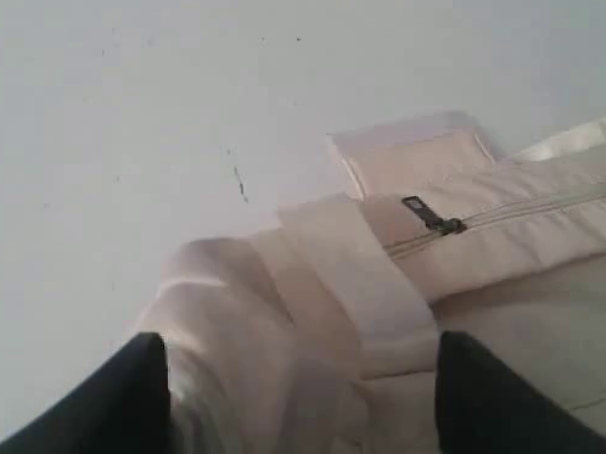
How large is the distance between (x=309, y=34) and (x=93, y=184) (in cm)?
22.0

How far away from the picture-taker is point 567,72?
1.705ft

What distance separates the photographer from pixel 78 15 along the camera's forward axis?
45.7 cm

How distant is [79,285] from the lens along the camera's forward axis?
343 mm

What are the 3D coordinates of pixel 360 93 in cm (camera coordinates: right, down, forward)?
(4.5, -10.4, 46.3)

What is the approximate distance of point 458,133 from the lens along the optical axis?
1.487ft

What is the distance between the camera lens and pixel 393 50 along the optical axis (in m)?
0.497

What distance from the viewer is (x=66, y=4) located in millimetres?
462

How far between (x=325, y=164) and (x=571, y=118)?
21.6cm

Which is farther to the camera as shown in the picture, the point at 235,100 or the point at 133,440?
the point at 235,100

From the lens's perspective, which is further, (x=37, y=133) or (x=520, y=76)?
(x=520, y=76)

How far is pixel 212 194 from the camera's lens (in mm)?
390

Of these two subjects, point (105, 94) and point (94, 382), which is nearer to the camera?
point (94, 382)

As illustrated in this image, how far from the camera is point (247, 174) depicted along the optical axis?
1.321 ft

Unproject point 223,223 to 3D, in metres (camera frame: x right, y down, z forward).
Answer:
(-0.051, -0.002, 0.380)

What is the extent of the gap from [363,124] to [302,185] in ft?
0.252

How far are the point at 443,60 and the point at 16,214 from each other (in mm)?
347
